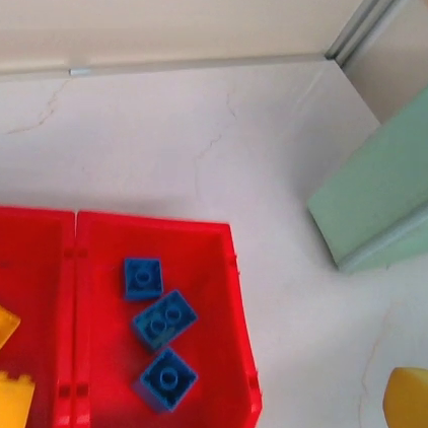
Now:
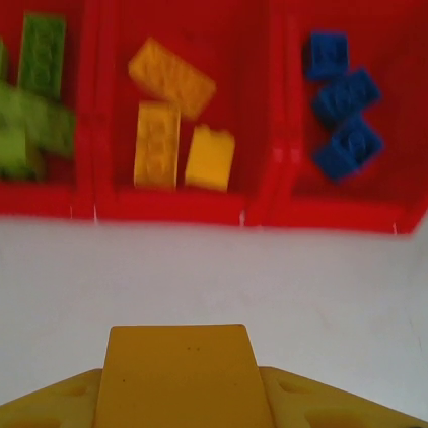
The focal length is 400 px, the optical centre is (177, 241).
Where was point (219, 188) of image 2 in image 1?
out of view
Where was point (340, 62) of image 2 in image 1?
[155, 286]
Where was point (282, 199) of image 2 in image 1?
out of view
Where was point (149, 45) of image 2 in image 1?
out of view
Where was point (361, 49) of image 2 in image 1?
[176, 270]
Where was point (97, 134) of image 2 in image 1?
out of view
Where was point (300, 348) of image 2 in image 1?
out of view
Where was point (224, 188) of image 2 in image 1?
out of view
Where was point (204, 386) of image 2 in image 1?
moved
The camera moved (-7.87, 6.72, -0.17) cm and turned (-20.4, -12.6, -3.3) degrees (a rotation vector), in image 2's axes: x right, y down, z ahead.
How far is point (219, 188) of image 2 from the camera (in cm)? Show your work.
Same point in image 1: out of view, so can't triangulate
Depth: about 29.3 cm
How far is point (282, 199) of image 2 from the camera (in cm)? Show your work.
Same point in image 1: out of view, so can't triangulate
Depth: about 27.7 cm
